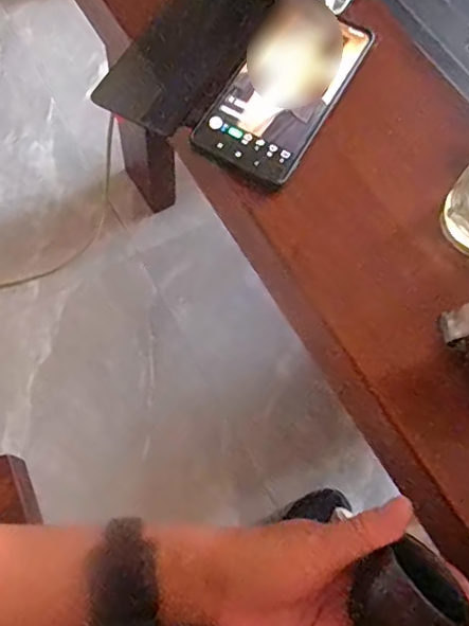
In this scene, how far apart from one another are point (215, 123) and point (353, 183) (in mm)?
107

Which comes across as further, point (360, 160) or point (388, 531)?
point (360, 160)

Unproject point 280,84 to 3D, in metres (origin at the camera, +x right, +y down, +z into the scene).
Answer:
(0.033, -0.167, 0.425)

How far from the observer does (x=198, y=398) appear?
105.8cm

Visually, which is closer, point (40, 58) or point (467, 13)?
point (467, 13)

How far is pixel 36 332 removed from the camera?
104.8 centimetres

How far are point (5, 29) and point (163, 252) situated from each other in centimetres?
65.9

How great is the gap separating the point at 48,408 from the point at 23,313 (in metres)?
0.18

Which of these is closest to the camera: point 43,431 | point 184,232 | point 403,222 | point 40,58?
point 403,222

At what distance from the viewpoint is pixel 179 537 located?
0.33 m

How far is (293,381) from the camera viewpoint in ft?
3.42

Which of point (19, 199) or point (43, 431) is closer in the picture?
point (43, 431)

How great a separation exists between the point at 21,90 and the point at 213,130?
974 millimetres

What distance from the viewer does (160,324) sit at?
108.3 centimetres

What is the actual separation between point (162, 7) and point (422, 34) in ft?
0.70

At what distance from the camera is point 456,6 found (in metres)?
0.49

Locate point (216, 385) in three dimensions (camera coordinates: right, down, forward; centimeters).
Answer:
(-3.3, 13.0, 106.3)

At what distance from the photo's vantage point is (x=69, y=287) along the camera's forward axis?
3.529 ft

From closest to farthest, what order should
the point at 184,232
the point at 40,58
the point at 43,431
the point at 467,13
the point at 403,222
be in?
1. the point at 403,222
2. the point at 467,13
3. the point at 43,431
4. the point at 184,232
5. the point at 40,58

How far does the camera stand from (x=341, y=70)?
17.04 inches

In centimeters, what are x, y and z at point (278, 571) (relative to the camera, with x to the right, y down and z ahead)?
(2.3, 13.8, 32.1)

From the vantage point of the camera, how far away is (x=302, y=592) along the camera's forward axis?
1.046 ft

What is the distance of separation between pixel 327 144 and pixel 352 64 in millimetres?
70
